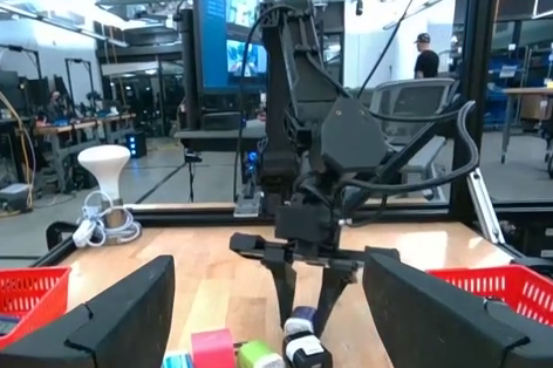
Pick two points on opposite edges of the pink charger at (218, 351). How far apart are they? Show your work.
Real size ~ 3.9 cm
Edge pixels: (193, 355), (233, 350)
Size in the image = sqrt((233 - 193)**2 + (355 - 350)**2) = 40 px
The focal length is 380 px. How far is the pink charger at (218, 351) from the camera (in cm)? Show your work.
Depth = focal length * real size / size in the image = 380 * 3.9 / 40 = 37.0 cm
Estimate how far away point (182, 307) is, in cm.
48.1
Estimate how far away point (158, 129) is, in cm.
559.0
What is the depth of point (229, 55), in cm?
121.2
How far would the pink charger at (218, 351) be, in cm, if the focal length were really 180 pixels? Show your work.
Depth = focal length * real size / size in the image = 180 * 3.9 / 40 = 17.6 cm
